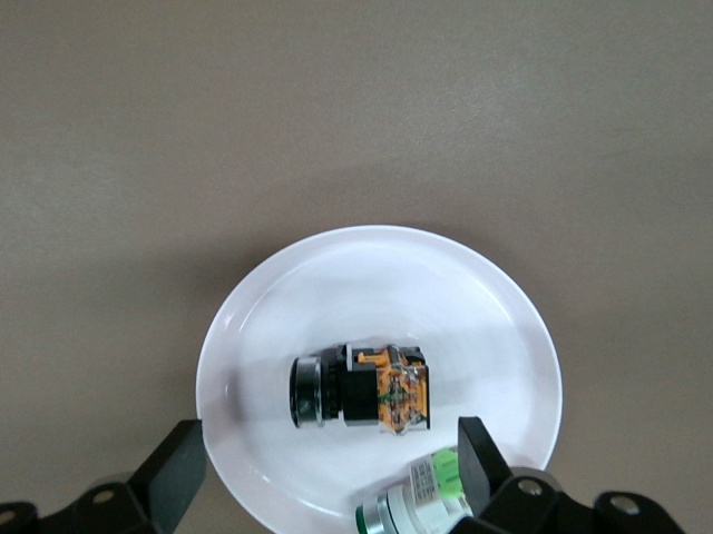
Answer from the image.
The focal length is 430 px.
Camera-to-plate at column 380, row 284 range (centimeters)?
22.2
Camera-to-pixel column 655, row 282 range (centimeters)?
22.1
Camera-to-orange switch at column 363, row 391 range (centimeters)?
20.7
